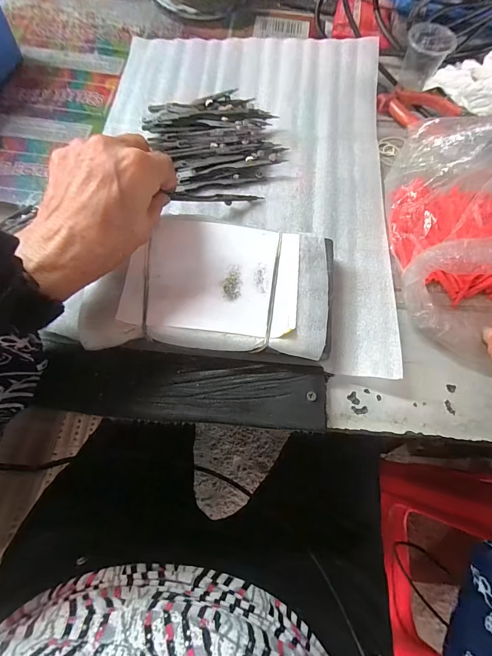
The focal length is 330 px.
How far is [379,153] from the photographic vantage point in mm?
348

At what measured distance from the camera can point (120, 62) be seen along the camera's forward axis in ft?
1.275

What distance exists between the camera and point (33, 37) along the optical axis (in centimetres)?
39.8

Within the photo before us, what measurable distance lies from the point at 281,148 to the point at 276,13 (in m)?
0.239

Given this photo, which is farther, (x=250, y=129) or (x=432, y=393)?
(x=250, y=129)

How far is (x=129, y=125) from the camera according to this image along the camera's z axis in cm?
35.3

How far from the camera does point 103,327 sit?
242mm

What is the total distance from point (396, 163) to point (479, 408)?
23.5 cm

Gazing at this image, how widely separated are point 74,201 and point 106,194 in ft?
0.064

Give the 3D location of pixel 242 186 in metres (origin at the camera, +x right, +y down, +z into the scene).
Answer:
(-0.004, -0.142, 0.327)

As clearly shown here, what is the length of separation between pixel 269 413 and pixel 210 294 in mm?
101

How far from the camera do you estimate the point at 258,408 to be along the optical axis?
0.246 m

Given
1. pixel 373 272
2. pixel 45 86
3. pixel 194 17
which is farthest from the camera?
pixel 194 17

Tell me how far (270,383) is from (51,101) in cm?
38.9

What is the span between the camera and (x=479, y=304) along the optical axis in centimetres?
29.8

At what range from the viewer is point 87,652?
0.195 m

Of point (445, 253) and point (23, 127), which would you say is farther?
point (23, 127)

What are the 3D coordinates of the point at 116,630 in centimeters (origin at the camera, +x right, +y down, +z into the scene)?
(-8.6, 20.0, 21.7)

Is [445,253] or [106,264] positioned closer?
[106,264]

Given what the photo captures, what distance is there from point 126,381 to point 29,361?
0.064m

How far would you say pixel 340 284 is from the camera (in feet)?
0.955

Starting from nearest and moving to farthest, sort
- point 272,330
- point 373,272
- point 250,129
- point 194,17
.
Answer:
point 272,330 < point 373,272 < point 250,129 < point 194,17

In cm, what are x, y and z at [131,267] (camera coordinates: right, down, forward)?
(-9.0, -4.8, 25.8)
